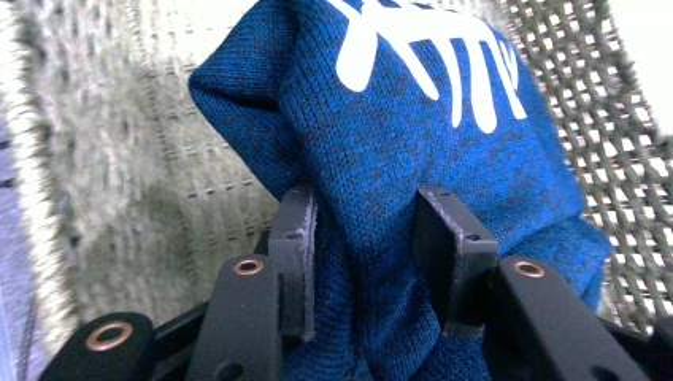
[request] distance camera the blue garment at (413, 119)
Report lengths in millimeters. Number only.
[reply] 101
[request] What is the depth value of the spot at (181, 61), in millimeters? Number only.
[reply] 204
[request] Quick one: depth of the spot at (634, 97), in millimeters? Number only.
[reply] 191
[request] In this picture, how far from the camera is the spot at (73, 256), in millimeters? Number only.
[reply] 82
